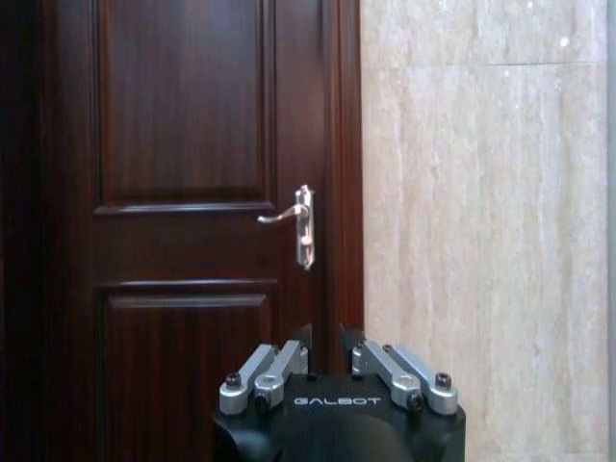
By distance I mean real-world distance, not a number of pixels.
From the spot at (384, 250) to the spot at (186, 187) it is 18.9 in.
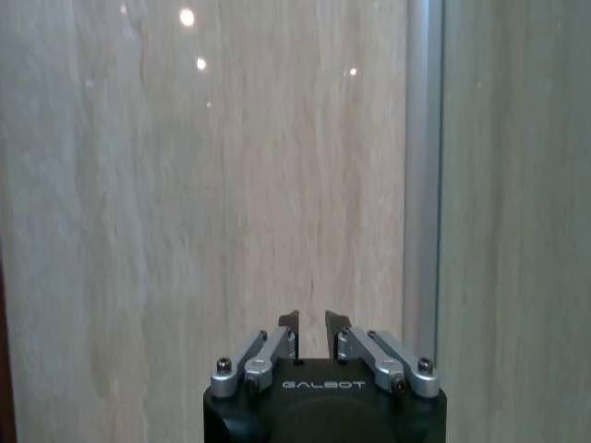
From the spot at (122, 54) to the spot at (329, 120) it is 10.4 in.
